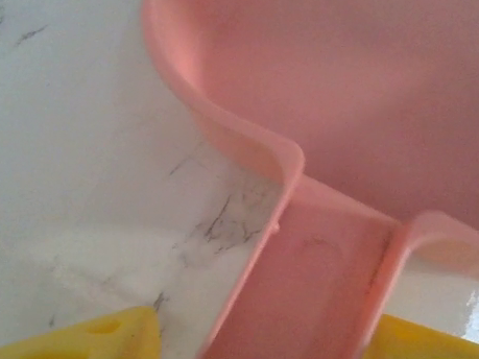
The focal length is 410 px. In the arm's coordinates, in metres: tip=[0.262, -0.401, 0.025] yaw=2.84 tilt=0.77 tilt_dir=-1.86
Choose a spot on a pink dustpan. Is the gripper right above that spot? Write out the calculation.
Pink dustpan: at (424, 79)
Going straight down, the gripper lands at: (256, 331)
Error right in the image: about 0.051 m
Error up in the image: about 0.073 m
Image right, in the arm's axes = (cos(yaw), sin(yaw)) = (cos(2.84), sin(2.84)) = (-0.955, 0.297)
Image up, in the arm's axes = (-sin(yaw), cos(yaw)) = (-0.297, -0.955)
Move = error right * image right + error up * image up = 0.051 * (-0.955, 0.297) + 0.073 * (-0.297, -0.955) = (-0.070, -0.055) m
Target = tip + move = (0.262, -0.401) + (-0.070, -0.055) = (0.192, -0.456) m
Length of the move = sqrt((-0.070)^2 + (-0.055)^2) = 0.089 m
Lined up (within 0.02 m)? 0.089 >= 0.02, so no
